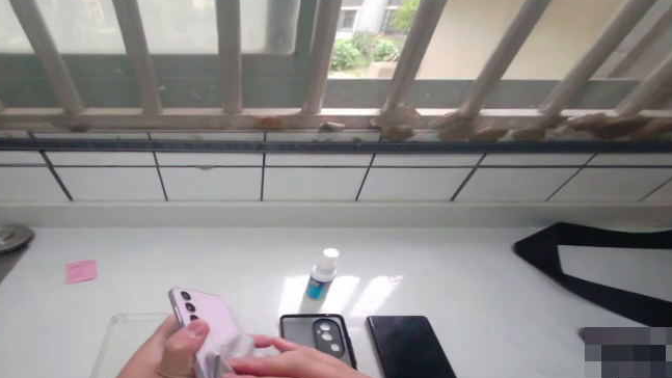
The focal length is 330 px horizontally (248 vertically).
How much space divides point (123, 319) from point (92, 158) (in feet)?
0.960

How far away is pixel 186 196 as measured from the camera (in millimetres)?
486

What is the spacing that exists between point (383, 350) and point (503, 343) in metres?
0.140

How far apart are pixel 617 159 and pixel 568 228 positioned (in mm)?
138

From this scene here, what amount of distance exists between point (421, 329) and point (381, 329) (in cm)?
4.7

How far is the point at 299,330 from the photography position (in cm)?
35.4

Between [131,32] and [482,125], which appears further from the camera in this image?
[482,125]

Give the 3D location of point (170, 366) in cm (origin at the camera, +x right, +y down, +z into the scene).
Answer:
(-11.0, 16.1, 18.3)

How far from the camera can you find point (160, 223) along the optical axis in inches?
18.56

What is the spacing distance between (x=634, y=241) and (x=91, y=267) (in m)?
0.895

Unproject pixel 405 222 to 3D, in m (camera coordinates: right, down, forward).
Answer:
(0.105, 0.072, 0.567)

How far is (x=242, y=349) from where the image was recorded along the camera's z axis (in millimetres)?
237

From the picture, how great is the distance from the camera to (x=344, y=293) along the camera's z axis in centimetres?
42.7

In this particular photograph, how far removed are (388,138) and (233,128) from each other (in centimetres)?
20.1

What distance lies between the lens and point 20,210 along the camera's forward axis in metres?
0.426

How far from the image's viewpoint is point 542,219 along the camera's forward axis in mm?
625

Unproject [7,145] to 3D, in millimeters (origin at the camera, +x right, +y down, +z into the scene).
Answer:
(-423, -88, 376)

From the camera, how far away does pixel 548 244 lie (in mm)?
600

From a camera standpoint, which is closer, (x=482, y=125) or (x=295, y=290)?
(x=295, y=290)

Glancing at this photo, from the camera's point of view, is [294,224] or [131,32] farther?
[294,224]

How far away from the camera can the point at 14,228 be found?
0.415 metres
